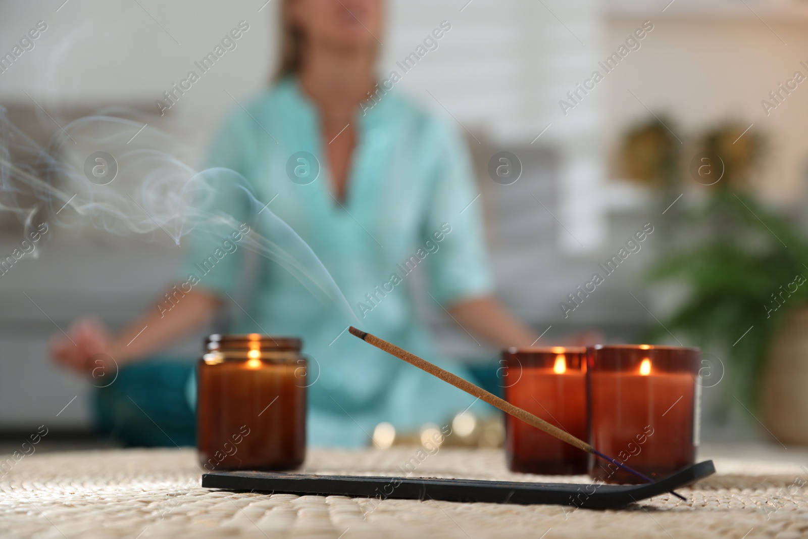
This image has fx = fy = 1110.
Judging by eye, the incense stick is 55.1 centimetres from the camera.
Along the camera's viewing axis, the black incense holder is 51.0 centimetres out.
The photo places the spot at x=664, y=456 at a depth of 58.4 centimetres.
The segment joining the black incense holder located at x=456, y=489 and the dark red glass candle jar located at x=643, y=409 has a length of 13.2 centimetres.
The real-world distance between the incense stick located at x=491, y=398 and the spot at x=617, y=455 is approximately 8.5 centimetres.
